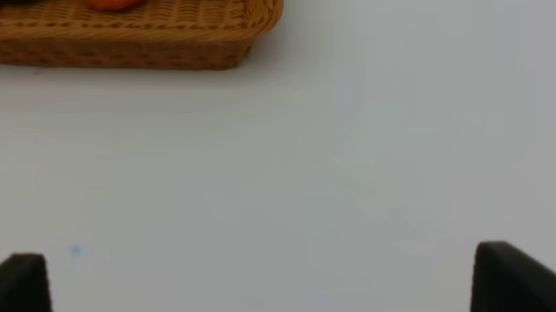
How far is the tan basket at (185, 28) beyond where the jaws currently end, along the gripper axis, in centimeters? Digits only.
43.5
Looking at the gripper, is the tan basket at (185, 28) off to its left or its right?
left
